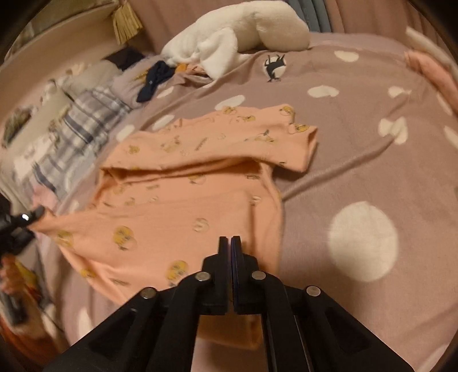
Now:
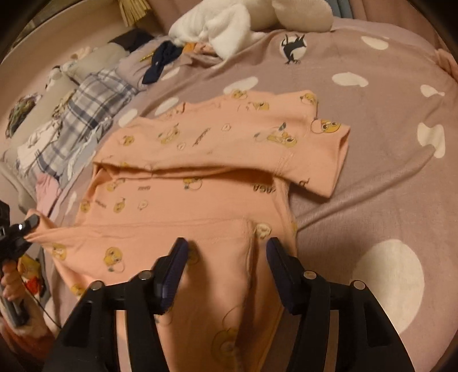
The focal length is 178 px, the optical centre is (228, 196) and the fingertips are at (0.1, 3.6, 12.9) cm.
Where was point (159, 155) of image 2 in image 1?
[166, 159]
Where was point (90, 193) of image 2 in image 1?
[97, 196]
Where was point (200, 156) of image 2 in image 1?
[205, 155]
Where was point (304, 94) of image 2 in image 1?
[283, 107]
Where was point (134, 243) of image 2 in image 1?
[145, 221]
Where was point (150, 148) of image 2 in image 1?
[156, 154]
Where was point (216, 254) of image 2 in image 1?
[222, 219]
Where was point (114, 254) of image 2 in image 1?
[123, 233]
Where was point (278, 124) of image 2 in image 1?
[263, 131]
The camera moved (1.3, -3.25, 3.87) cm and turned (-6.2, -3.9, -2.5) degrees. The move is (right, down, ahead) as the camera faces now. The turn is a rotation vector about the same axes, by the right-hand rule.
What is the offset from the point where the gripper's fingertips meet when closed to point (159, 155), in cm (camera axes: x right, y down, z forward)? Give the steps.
Same point in image 1: (166, 159)
Lens distortion: small
With the camera's turn undone = (166, 159) rotated by (6.2, 3.9, 2.5) degrees = (180, 137)
Shift in x = 180 − 159 = 21 px
Pixels from centre = 180 − 228 = -48 px
Depth = (focal length × move right − pixels from centre × move ahead) ÷ shift = (178 × 1.3 − (-48) × 3.87) ÷ 21 = (231.4 − (-185.76)) ÷ 21 = 417.16 ÷ 21 = 19.9 cm
Right of the camera ≈ -8.3 cm
Down from the camera ≈ -4.9 cm
Offset = (right, down, depth) − fingertips = (-8.3, -4.9, 19.9) − (0.1, 3.6, 12.9) = (-8.4, -8.5, 7.0) cm
Between the fingers? no
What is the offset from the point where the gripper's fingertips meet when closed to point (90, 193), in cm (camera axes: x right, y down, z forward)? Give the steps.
Same point in image 1: (97, 196)
Lens distortion: too large to triangulate
Estimated depth ≈ 23.5 cm
Right of the camera ≈ -23.4 cm
Down from the camera ≈ -0.5 cm
Offset = (right, down, depth) − fingertips = (-23.4, -0.5, 23.5) − (0.1, 3.6, 12.9) = (-23.5, -4.1, 10.6) cm
Between the fingers? no
